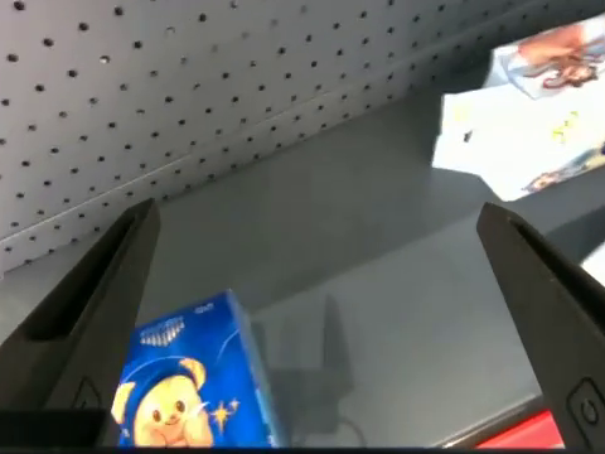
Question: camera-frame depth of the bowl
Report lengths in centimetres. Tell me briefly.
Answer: There isn't a bowl in this view.

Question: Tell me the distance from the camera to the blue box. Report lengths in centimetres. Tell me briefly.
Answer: Somewhere near 24.6 cm.

